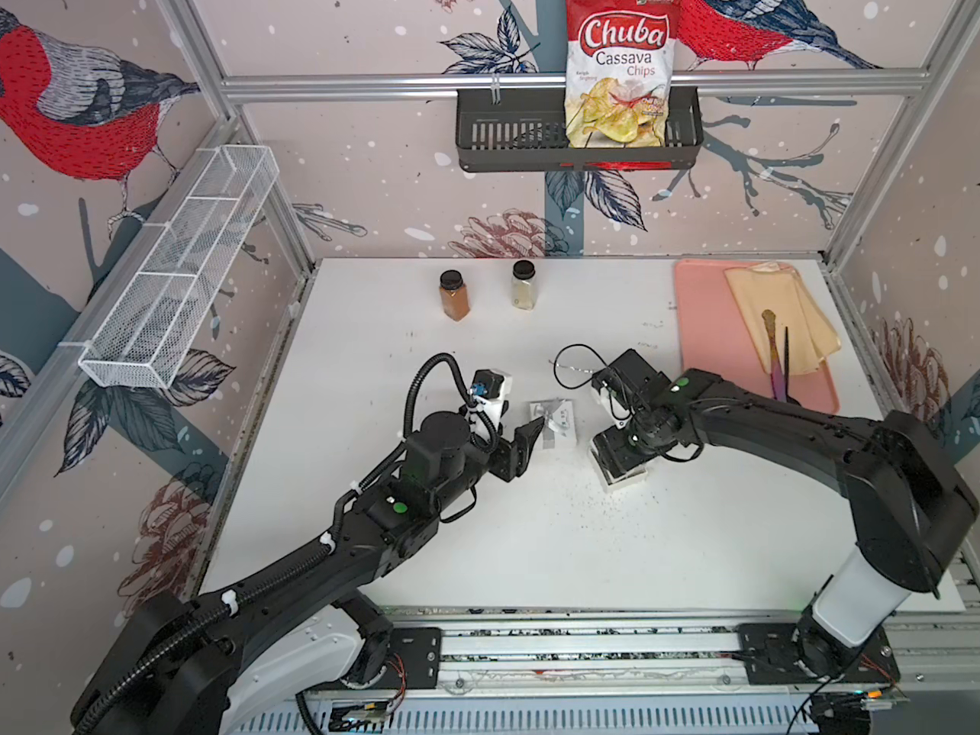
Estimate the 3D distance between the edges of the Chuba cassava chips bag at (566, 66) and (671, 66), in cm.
16.2
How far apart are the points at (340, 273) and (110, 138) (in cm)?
52.8
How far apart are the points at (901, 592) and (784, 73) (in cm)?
79.5
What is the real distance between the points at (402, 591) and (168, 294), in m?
0.533
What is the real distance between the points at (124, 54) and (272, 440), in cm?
63.0
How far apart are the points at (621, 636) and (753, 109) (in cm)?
89.1
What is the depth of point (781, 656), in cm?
74.1
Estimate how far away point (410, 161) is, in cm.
108.1
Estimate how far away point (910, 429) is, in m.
0.482
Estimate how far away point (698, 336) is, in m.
1.095
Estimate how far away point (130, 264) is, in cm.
72.6
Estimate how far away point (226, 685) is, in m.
0.409
